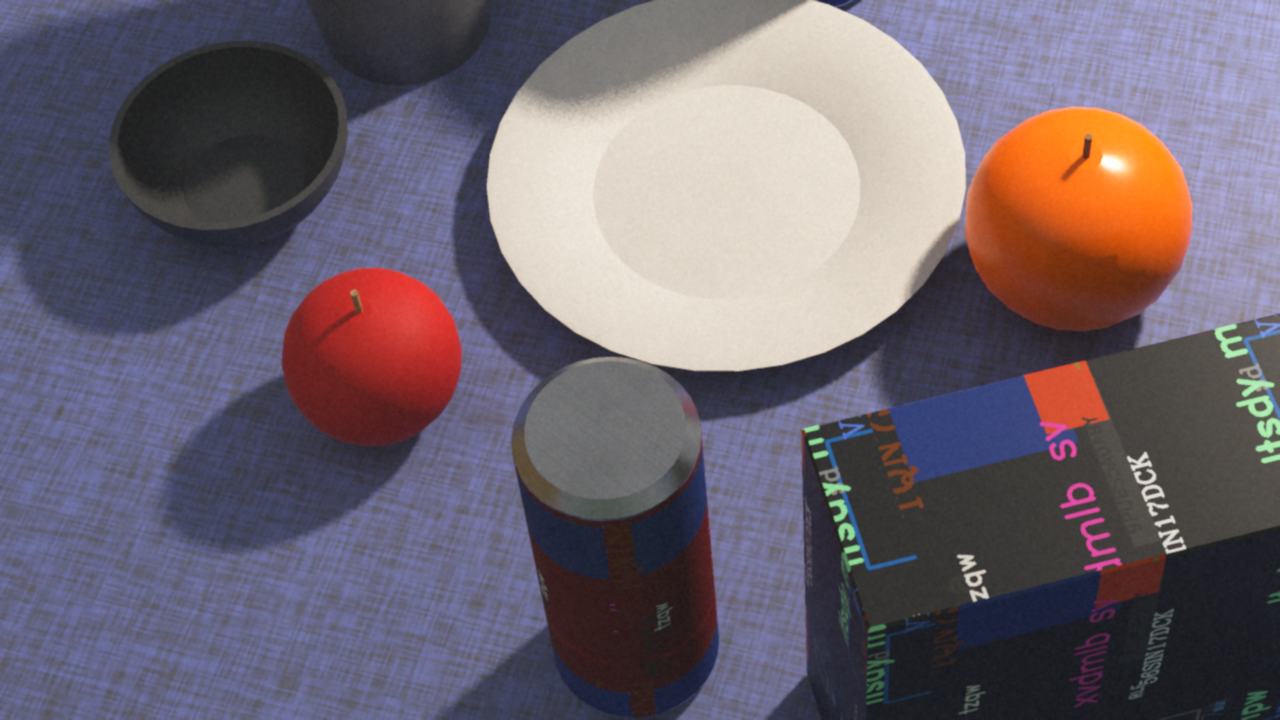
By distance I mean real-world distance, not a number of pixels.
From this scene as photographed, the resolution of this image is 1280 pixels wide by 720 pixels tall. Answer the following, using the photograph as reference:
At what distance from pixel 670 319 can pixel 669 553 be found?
0.548ft

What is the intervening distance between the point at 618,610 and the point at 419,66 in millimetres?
283

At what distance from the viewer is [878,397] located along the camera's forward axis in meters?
0.86

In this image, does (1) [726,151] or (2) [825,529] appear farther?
(1) [726,151]

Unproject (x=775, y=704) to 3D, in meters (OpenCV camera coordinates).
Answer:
(0.043, 0.109, 0.803)

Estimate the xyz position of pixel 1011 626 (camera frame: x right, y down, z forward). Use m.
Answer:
(0.097, 0.070, 0.667)

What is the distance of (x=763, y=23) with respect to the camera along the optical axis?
940 mm

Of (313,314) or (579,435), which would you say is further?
(313,314)

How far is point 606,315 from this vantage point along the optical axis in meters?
0.87

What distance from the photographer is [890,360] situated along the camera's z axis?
87.0 centimetres

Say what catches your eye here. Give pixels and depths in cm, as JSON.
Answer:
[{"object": "plate", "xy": [726, 181], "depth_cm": 91.2}, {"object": "bowl", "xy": [230, 142], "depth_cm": 93.7}]

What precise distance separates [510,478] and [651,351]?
64mm

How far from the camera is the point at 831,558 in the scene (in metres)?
0.69

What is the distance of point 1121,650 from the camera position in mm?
696

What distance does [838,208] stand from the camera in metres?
0.90

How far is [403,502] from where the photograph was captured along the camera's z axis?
0.85m

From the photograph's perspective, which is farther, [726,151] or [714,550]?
[726,151]

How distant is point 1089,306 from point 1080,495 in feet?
0.58
